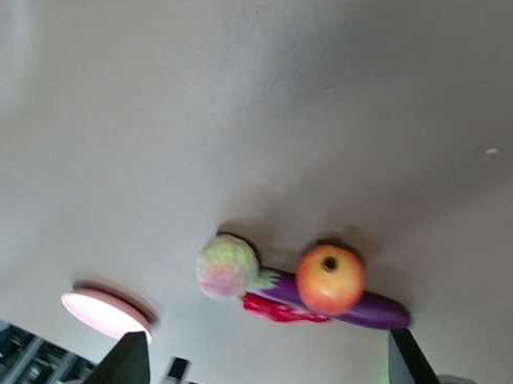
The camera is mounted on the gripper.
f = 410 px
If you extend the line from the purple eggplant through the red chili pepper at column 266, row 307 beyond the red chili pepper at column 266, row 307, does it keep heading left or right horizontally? Left.
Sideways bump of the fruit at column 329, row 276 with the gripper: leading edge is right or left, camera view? Right.
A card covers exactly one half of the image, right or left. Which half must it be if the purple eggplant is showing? Left.
